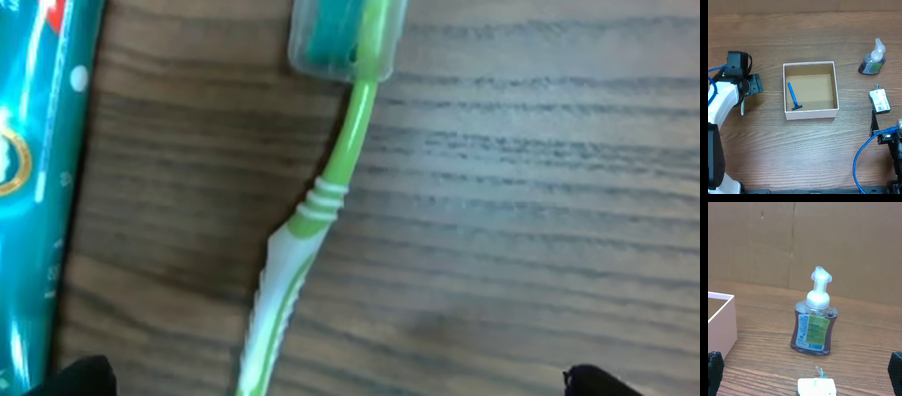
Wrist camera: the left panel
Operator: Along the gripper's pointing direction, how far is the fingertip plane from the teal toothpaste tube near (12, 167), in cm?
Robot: 4
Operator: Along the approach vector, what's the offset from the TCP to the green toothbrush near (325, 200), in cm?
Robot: 4
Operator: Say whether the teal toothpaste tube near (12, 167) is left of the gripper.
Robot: yep
